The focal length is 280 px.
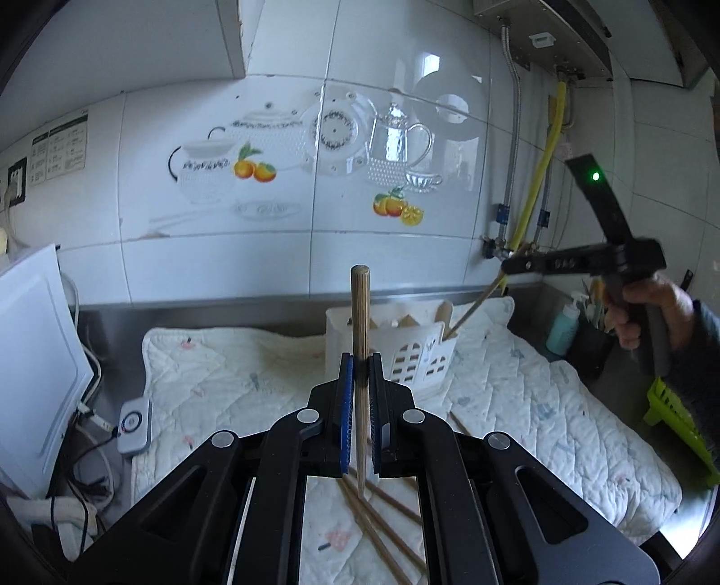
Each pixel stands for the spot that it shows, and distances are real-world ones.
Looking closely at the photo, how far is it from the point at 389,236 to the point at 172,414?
459 millimetres

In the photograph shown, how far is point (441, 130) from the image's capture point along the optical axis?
43.0 centimetres

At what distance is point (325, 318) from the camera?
1.557ft

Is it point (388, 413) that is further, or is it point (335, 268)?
point (335, 268)

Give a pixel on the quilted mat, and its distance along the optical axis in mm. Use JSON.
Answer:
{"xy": [216, 360], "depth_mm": 408}

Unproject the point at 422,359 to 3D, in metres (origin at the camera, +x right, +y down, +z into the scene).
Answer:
(0.083, 0.095, 0.374)

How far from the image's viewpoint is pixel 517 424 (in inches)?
13.97

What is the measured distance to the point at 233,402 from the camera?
353 millimetres

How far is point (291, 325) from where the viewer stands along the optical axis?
45.6 centimetres

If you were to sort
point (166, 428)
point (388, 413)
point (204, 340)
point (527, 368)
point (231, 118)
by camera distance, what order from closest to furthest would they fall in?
1. point (388, 413)
2. point (166, 428)
3. point (231, 118)
4. point (204, 340)
5. point (527, 368)

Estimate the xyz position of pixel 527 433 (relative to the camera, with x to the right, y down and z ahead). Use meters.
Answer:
(0.257, 0.222, 0.335)

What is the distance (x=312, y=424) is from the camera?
0.228ft

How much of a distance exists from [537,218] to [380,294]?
0.427m

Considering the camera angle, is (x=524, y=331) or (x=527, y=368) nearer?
(x=527, y=368)

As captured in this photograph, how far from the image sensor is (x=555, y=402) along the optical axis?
38.9cm

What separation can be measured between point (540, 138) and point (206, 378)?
0.875 meters

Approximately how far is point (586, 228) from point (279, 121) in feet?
2.435

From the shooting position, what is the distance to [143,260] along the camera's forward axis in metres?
0.344
